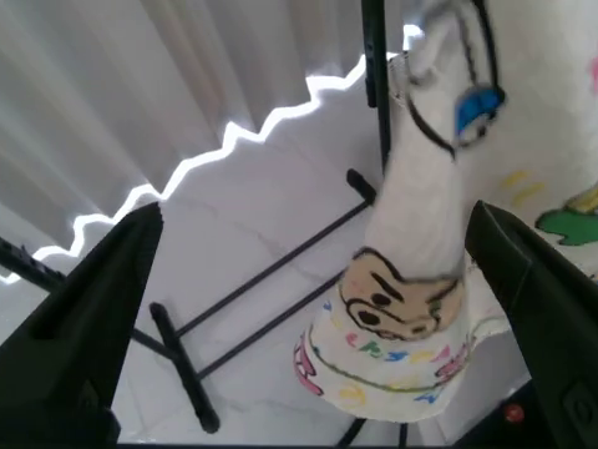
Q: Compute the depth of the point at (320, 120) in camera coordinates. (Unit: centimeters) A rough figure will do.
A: about 136 cm
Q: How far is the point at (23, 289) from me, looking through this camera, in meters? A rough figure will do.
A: about 1.20 m
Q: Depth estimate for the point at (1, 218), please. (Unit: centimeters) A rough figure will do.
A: about 105 cm
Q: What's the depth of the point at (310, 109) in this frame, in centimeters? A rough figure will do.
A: about 139 cm
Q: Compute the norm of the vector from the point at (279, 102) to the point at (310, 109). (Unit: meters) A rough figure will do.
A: about 0.12 m
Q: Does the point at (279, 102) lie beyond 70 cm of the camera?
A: yep
